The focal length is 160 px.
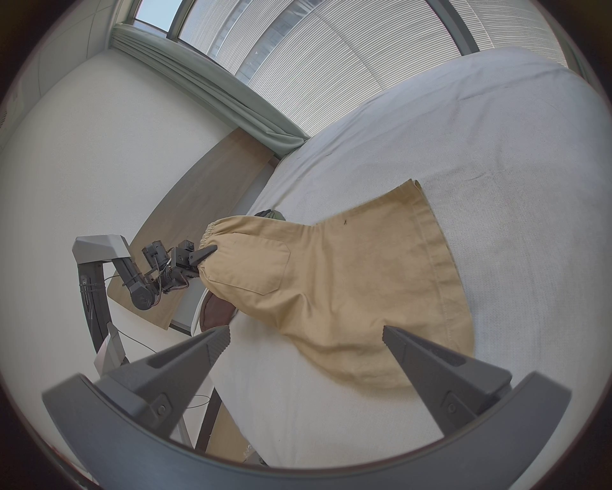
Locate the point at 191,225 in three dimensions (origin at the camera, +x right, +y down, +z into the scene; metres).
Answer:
(-0.670, -0.121, 0.852)

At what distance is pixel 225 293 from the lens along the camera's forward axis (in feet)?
0.866

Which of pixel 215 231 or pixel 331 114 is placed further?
pixel 331 114

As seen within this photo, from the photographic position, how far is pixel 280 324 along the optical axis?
0.256 metres

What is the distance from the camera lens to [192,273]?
0.302m

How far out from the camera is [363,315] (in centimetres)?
18.8

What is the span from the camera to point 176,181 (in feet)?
2.762

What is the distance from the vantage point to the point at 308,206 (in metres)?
0.464

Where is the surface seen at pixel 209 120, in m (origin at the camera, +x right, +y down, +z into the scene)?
(-0.770, -1.015, 1.022)

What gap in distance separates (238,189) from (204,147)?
424 mm

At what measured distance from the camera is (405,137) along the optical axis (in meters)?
0.310

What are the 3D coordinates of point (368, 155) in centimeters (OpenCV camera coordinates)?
(16.5, -23.4, 38.3)

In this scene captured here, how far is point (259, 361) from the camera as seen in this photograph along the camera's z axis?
262 mm

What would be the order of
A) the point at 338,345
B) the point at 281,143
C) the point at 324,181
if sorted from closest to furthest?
the point at 338,345, the point at 324,181, the point at 281,143

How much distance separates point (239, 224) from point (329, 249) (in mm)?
194

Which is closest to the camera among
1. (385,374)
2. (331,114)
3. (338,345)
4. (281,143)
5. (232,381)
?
(385,374)

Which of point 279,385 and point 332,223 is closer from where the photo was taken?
point 279,385

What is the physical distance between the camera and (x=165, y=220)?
761mm

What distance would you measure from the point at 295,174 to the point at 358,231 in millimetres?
581

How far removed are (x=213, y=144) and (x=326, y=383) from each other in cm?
145.4

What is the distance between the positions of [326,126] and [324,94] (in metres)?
0.238

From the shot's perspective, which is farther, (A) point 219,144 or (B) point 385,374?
(A) point 219,144

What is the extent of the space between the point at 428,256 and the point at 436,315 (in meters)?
0.068
